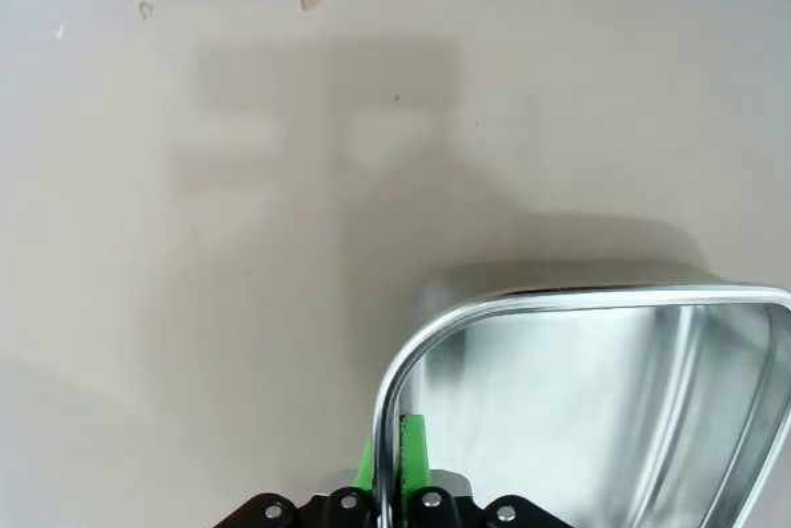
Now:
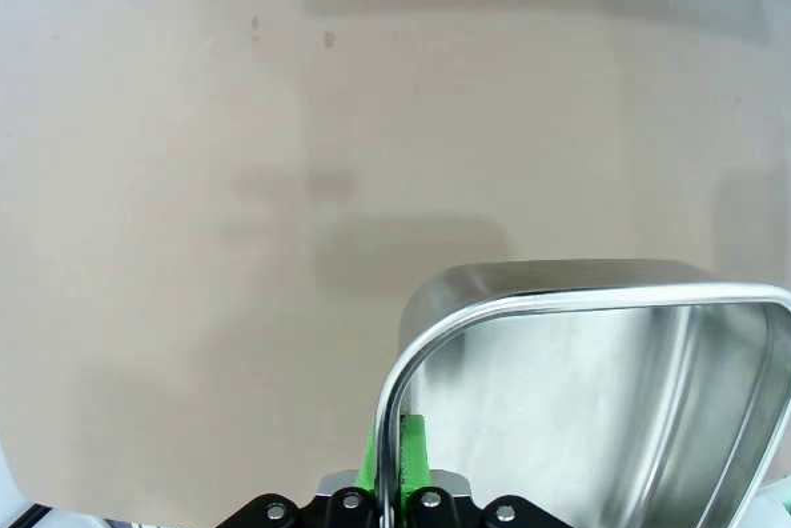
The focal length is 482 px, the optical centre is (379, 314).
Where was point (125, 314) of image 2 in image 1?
[50, 493]
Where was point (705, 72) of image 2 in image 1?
out of view
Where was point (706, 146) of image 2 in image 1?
out of view
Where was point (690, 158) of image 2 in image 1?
out of view
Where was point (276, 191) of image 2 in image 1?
[228, 344]
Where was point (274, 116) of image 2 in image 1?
[200, 187]
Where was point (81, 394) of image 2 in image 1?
out of view
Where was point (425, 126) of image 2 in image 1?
[548, 199]
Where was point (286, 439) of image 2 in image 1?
out of view
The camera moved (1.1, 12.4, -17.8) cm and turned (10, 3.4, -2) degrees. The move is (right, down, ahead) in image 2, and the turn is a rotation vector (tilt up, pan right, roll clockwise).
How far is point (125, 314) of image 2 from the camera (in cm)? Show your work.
Match in image 1: (50, 493)
Lens distortion: too large to triangulate
Depth by eye ≈ 35.2 cm
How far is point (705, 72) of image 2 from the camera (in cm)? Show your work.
Match in image 1: out of view, so can't triangulate
Depth by eye ≈ 30.4 cm
